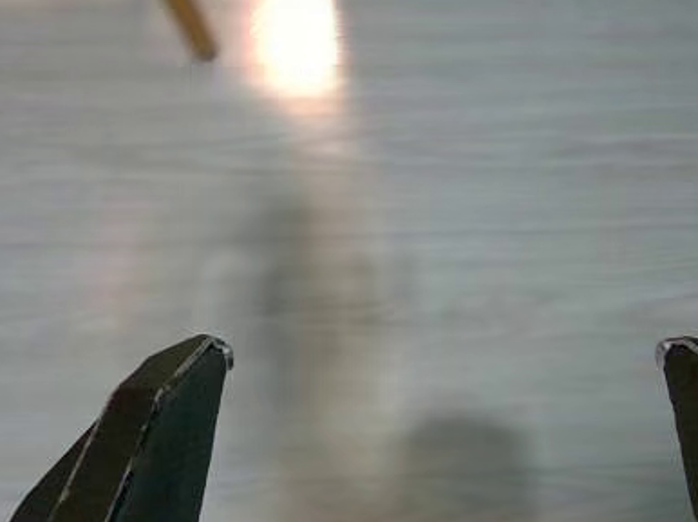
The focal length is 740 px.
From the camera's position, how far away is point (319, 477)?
1.692ft

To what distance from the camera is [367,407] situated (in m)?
0.531

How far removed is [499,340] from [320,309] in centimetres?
13.6

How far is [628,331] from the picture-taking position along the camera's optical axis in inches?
21.13

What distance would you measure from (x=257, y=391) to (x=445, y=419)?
13.7 centimetres

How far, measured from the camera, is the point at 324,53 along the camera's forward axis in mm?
636

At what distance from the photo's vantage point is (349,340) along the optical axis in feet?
1.801

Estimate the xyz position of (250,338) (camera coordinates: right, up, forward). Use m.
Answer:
(-0.073, -0.058, 0.553)

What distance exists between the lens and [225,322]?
55.8cm

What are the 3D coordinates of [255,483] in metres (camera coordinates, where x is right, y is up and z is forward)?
(-0.065, -0.155, 0.516)

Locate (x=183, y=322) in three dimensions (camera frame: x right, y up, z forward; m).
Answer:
(-0.123, -0.046, 0.558)

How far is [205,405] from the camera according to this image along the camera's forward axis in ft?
0.335

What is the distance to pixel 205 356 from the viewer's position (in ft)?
0.341

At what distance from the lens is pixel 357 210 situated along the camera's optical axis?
583mm

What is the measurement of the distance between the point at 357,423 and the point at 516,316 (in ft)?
0.466
